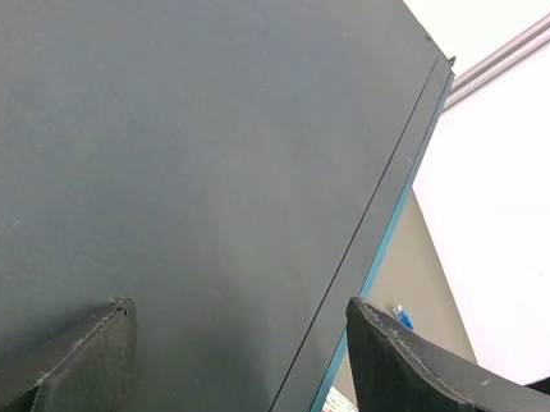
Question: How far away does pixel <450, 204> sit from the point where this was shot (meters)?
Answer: Pixel <450, 204> sits about 0.928 meters away.

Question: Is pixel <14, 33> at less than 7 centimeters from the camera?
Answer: no

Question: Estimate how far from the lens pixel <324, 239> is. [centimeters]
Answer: It's about 22.3 centimeters away.

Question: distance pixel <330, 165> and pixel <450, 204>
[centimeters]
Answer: I'd say 74.0 centimeters.

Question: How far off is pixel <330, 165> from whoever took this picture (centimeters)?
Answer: The camera is 24.7 centimeters from pixel <330, 165>.

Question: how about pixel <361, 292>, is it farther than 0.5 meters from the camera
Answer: no

